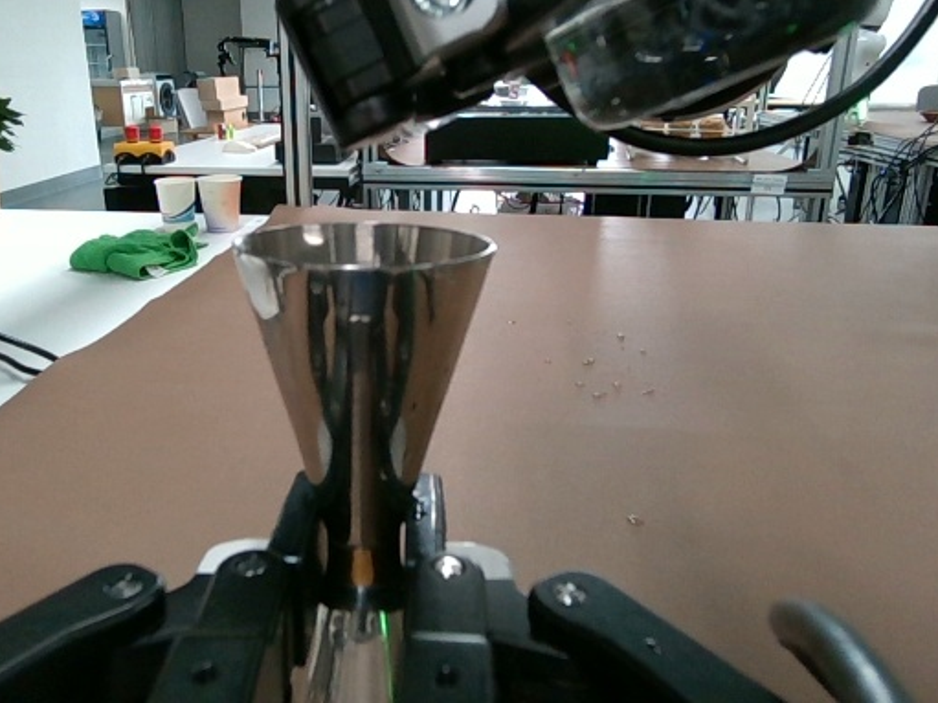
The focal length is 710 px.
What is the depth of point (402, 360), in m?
0.112
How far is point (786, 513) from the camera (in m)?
0.429
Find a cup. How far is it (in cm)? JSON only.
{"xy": [219, 189], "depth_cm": 116.2}
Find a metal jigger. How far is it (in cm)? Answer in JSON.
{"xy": [362, 303], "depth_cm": 10.7}
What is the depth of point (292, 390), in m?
0.119
